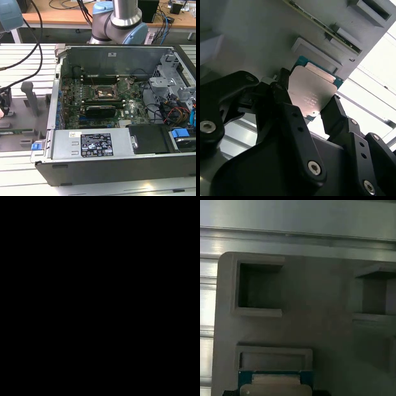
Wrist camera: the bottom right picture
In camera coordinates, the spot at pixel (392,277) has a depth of 198 mm.
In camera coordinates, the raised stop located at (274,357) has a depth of 184 mm.
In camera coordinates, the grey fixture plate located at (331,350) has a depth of 204 mm.
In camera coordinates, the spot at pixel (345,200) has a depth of 214 mm.
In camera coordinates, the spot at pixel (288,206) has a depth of 205 mm.
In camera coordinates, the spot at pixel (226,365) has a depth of 189 mm.
